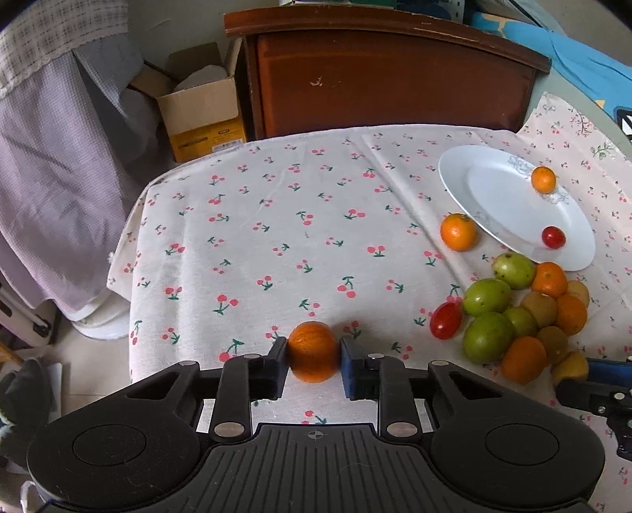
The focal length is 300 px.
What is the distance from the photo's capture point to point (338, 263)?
0.697 ft

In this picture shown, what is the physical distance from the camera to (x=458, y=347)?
0.167 metres

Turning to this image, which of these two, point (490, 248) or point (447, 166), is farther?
point (447, 166)

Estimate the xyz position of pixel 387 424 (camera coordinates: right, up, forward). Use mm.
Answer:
(17, -37, 63)

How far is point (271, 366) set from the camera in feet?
0.352

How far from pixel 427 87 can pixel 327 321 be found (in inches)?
13.35

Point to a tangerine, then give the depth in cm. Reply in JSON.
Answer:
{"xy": [313, 351], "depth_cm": 13.2}

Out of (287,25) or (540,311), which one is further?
(287,25)

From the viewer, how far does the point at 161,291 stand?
0.194 m

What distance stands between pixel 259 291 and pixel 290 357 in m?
0.071

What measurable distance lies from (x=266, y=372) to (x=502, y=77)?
0.495 meters

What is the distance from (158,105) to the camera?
1.198 ft

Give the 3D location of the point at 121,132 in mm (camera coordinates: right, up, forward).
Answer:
(-284, 204, 324)

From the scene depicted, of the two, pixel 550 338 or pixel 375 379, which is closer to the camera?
pixel 375 379

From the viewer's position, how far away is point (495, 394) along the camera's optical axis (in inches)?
2.78

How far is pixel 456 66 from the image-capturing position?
0.292m

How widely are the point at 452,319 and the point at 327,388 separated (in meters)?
0.087

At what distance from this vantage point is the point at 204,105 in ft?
1.232
